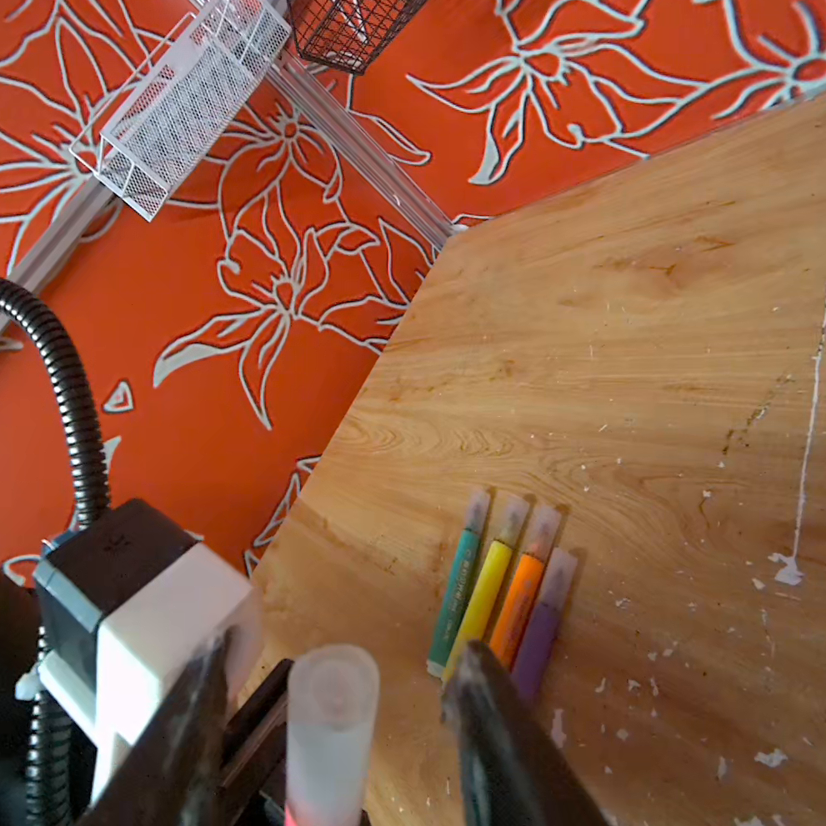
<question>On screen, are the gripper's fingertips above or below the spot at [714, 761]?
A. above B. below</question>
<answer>A</answer>
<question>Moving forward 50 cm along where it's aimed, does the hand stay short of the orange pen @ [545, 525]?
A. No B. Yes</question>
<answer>A</answer>
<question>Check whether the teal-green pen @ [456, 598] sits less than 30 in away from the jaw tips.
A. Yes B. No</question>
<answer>A</answer>
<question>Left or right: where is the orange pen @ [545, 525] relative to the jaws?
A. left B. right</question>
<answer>B</answer>
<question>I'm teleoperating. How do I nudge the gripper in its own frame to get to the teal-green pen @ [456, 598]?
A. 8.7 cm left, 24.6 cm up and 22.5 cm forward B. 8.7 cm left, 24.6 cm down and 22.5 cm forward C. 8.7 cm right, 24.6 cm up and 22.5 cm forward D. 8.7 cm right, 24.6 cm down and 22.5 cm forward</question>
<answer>D</answer>
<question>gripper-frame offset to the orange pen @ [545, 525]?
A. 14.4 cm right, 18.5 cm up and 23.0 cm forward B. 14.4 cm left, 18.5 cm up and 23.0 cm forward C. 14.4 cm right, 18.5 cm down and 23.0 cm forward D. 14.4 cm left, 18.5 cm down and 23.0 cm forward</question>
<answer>C</answer>
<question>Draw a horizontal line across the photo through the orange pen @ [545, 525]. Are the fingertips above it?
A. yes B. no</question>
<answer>B</answer>
